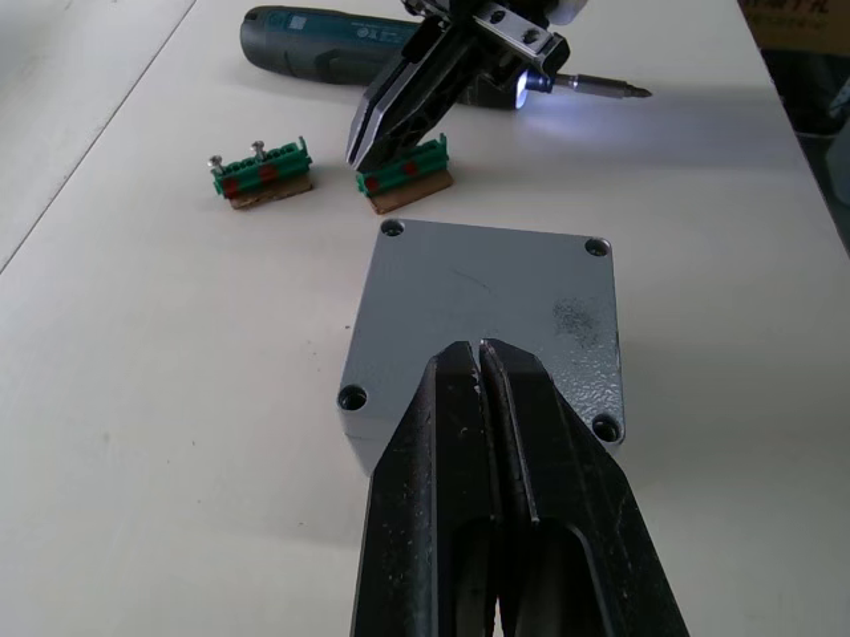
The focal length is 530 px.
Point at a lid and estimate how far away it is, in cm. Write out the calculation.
Pixel: (484, 311)
Endpoints: (348, 349), (617, 328)
Size in pixels = √((617 − 348)² + (349 − 328)²) = 270 px
Real size ≈ 7.8 cm
Distance = focal length × real size / size in pixels = 530 × 7.8 / 270 = 15.3 cm
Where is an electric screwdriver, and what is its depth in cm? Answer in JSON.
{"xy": [340, 29], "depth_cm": 29.1}
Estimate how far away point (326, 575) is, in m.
0.167
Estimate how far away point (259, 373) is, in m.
0.209
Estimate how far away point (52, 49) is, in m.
0.348
